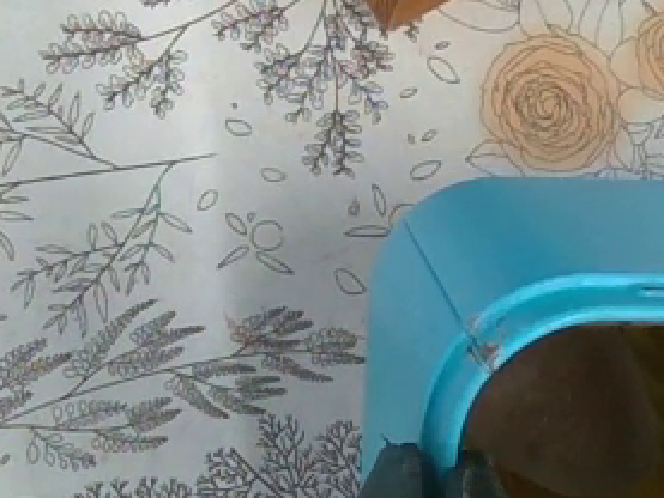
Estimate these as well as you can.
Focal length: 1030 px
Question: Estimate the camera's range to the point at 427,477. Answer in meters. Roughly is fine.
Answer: Roughly 0.13 meters from the viewpoint.

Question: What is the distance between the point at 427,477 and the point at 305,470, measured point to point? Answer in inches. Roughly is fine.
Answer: About 5 inches.

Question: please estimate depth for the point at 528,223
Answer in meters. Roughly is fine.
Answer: About 0.16 meters.

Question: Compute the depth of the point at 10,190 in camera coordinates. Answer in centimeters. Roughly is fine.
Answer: It's 27 centimeters away.

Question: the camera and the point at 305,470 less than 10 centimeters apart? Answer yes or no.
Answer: No

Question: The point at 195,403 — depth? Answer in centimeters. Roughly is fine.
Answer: It's 26 centimeters away.

